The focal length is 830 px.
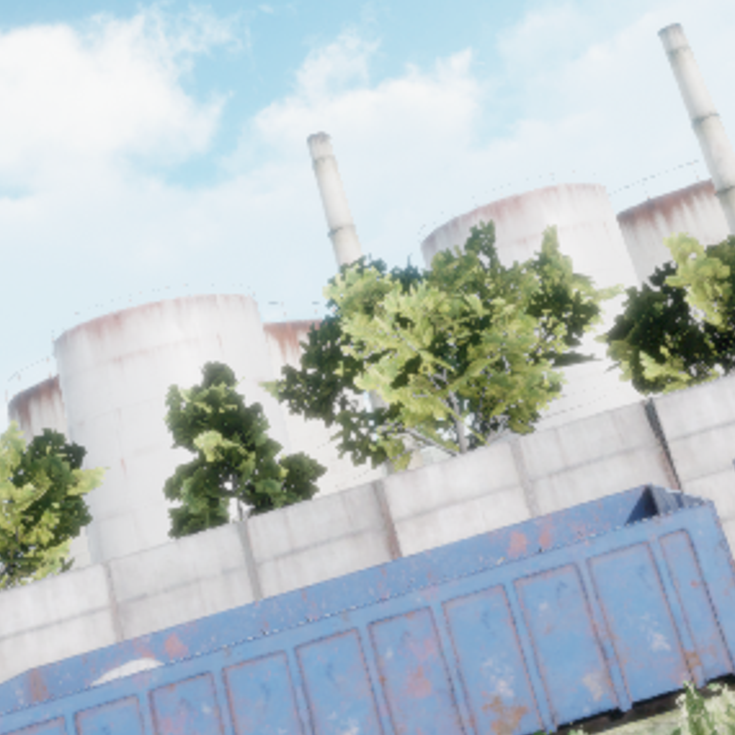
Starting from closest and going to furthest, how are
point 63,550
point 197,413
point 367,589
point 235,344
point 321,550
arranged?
point 367,589 < point 321,550 < point 63,550 < point 197,413 < point 235,344

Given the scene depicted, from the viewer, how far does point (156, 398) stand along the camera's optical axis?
166 feet

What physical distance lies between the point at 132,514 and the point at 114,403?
6422mm

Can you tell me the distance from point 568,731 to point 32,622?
42.0 ft

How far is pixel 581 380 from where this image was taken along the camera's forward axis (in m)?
47.0

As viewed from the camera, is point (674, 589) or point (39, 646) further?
point (39, 646)

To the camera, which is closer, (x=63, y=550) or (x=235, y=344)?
(x=63, y=550)

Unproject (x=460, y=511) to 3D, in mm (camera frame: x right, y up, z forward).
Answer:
(2088, -2989, 18313)

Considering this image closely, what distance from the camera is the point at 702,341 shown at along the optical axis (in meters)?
18.4

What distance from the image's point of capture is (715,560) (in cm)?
1084

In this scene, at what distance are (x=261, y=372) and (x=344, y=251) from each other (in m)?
9.80

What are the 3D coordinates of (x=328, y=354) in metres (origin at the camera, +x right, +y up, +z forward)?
(-0.91, 0.46, 21.74)

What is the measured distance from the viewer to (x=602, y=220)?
1952 inches

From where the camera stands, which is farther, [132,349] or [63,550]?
[132,349]

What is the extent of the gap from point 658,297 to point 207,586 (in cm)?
1302

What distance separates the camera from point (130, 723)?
467 inches

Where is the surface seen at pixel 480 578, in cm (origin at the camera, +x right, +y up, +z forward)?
(155, -270, 1127)

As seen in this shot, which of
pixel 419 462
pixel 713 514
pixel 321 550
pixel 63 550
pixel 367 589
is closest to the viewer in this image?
pixel 713 514

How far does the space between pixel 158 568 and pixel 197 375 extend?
108 feet

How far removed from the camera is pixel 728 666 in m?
10.8

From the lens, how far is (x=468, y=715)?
36.7ft

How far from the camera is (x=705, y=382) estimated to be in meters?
17.5

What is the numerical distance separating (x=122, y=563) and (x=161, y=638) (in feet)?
11.0
